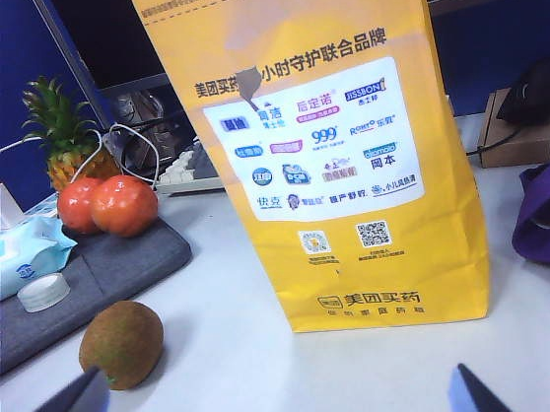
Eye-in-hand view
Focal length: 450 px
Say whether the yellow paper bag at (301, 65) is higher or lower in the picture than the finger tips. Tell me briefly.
The yellow paper bag at (301, 65) is higher in the picture.
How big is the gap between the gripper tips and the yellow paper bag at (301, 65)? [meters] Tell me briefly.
My estimate: 0.176 m.
